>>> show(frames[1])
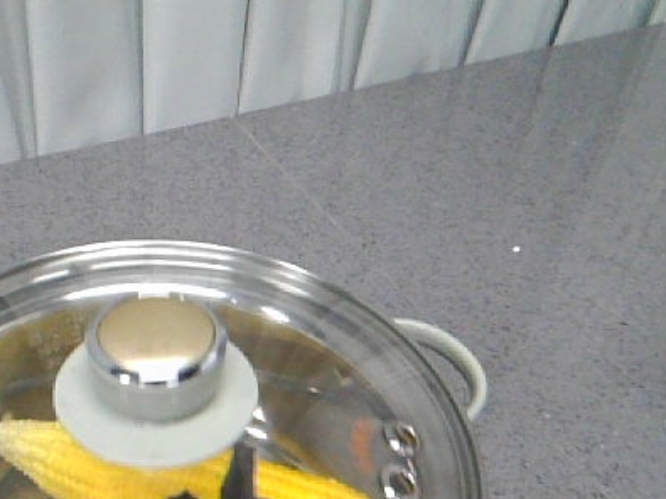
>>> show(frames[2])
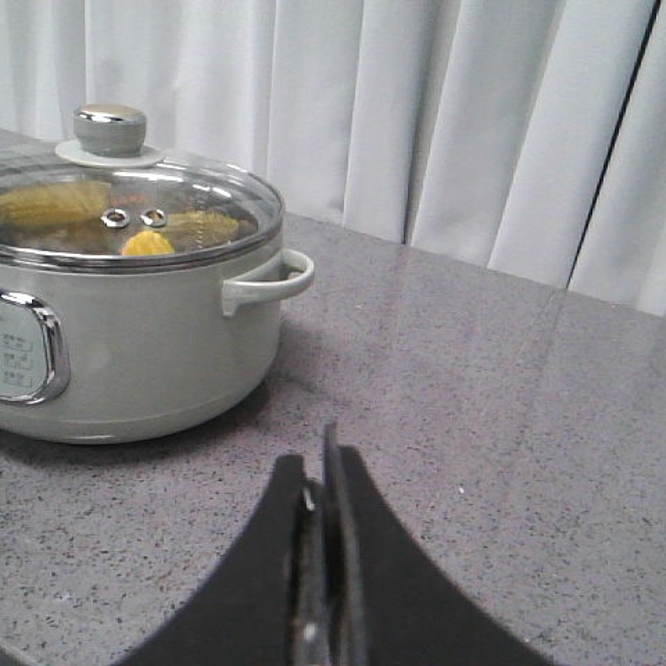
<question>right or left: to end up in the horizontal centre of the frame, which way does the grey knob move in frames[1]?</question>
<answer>right</answer>
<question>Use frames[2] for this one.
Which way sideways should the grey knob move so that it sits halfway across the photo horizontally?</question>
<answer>right</answer>
